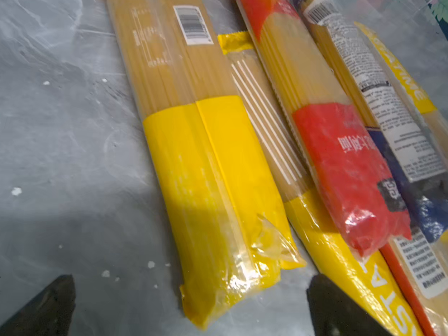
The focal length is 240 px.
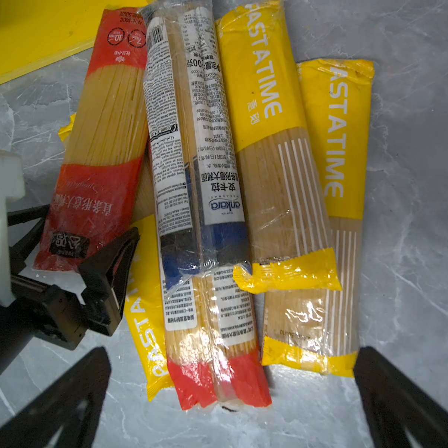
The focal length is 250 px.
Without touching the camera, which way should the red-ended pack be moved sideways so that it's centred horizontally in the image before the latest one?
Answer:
Left
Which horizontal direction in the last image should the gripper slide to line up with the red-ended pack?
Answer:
Left
